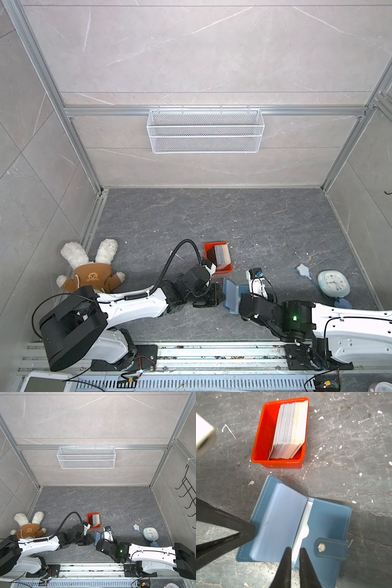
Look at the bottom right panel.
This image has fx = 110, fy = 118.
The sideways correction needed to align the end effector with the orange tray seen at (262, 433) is 6.3 cm to the left.
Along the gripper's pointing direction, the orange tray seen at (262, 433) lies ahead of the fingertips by 18.2 cm.
